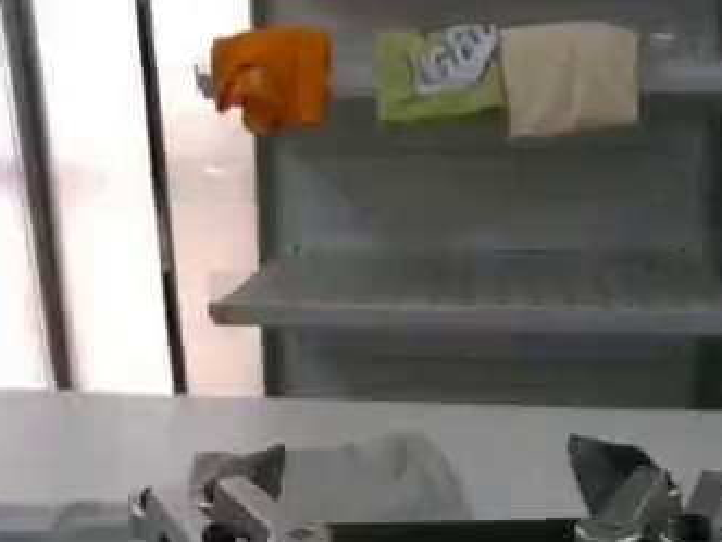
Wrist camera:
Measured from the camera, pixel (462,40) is 42.2 inches away.
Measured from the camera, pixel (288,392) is 62.7 inches away.
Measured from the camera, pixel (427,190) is 58.7 inches away.
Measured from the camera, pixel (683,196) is 54.7 inches away.
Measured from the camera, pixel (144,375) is 77.6 inches away.
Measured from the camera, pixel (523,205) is 57.4 inches away.
